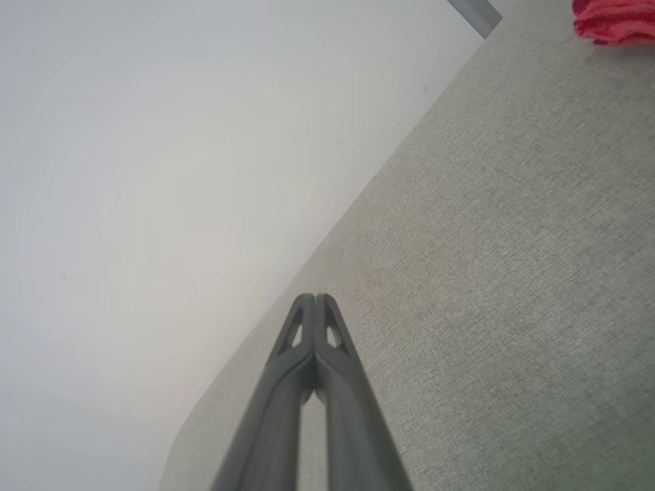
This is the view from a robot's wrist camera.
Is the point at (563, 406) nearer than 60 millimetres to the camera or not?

no

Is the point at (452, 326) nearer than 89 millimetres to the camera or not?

no

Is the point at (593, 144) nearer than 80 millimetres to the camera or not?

no

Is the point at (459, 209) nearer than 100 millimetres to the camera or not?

no

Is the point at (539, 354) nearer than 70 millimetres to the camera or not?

no

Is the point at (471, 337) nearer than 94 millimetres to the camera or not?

no

